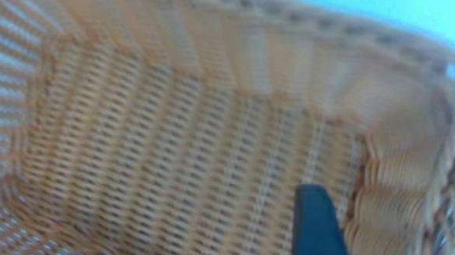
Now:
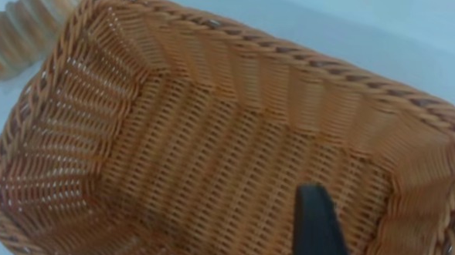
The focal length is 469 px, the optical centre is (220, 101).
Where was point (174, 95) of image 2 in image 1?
[96, 66]
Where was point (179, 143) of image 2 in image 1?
[108, 126]
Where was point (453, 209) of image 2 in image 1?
[444, 183]
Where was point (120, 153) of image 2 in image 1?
[41, 146]
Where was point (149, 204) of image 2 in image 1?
[82, 205]
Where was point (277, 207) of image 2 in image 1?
[233, 192]
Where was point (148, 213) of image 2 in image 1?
[82, 214]
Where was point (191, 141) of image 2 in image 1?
[123, 122]
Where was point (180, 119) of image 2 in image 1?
[106, 95]
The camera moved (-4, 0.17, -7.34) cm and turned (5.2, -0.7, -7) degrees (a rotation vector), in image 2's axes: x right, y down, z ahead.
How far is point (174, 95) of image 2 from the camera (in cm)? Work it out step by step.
Same point in image 1: (96, 66)
Lens distortion: small
Corrected for the turn = (96, 66) rotated by (-5.2, 0.7, 7) degrees = (105, 94)
Parallax in x = 105 - 174 = -69 px
Pixels from centre = 105 - 220 = -115 px
Depth = (focal length * move right - pixels from centre * move ahead) / parallax = (469 * (-4) - (-115) * (-7.34)) / (-69) = (-1876 - 844.1) / (-69) = -2720.1 / (-69) = 39.4 cm
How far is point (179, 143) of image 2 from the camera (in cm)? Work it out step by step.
Same point in image 1: (108, 126)
Lens distortion: small
Corrected for the turn = (108, 126) rotated by (-5.2, 0.7, 7) degrees = (108, 155)
Parallax in x = 108 - 179 = -71 px
Pixels from centre = 108 - 220 = -112 px
Depth = (focal length * move right - pixels from centre * move ahead) / parallax = (469 * (-4) - (-112) * (-7.34)) / (-71) = (-1876 - 822.08) / (-71) = -2698.08 / (-71) = 38.0 cm
